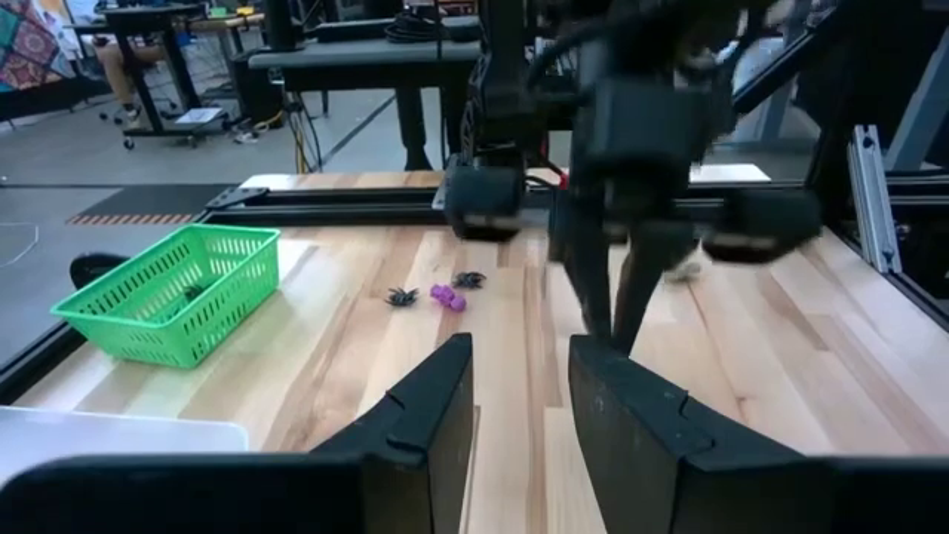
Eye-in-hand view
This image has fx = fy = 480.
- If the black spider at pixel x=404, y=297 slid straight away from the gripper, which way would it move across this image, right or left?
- left
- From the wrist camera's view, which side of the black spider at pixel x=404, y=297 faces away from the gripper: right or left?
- left
